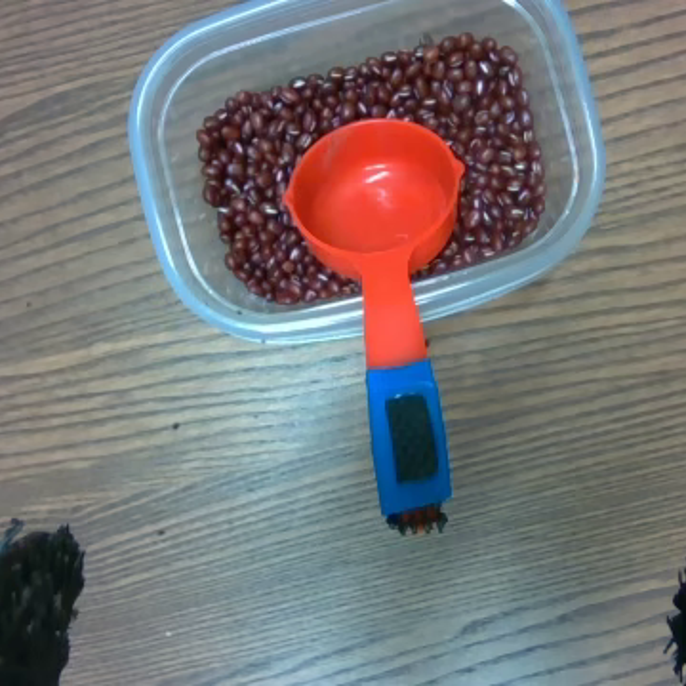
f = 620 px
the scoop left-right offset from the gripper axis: Left by 0.7 cm.
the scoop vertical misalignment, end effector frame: Up by 2.2 cm.
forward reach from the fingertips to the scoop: 18.4 cm.
